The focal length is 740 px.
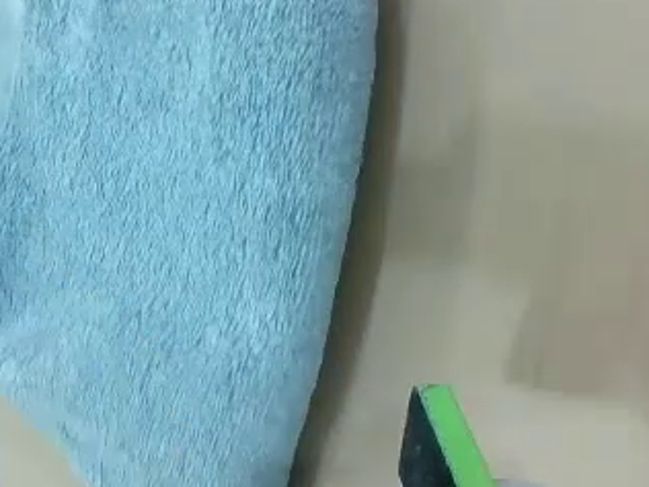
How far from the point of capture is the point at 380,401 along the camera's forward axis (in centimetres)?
19.5

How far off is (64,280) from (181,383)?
0.192 feet

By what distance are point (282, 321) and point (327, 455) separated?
0.146 ft

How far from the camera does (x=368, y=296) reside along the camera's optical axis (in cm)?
19.3

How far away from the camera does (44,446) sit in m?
0.288

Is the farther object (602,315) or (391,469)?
(391,469)

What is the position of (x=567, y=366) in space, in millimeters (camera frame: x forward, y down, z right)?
(166, 29, 57)

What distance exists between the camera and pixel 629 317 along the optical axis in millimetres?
157

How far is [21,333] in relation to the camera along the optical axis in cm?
23.4

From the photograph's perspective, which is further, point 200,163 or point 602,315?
point 200,163

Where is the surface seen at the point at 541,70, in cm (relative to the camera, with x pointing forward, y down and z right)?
(16.1, -3.8, 5.0)

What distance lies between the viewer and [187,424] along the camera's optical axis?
8.04 inches

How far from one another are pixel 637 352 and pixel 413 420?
5.6 cm

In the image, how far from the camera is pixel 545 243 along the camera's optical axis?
16.6 cm

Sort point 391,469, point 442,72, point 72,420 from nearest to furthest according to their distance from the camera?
1. point 442,72
2. point 391,469
3. point 72,420

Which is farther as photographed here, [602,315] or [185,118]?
[185,118]

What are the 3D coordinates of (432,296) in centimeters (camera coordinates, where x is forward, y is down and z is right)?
(18.4, 1.3, 2.7)

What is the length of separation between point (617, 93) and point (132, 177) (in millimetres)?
138

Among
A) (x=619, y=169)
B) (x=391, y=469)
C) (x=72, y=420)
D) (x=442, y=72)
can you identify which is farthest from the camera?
(x=72, y=420)

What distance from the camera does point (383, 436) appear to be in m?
0.196

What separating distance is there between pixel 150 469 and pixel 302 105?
11.3 cm

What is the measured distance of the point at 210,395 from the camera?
202mm

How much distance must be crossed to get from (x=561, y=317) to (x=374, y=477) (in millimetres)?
70
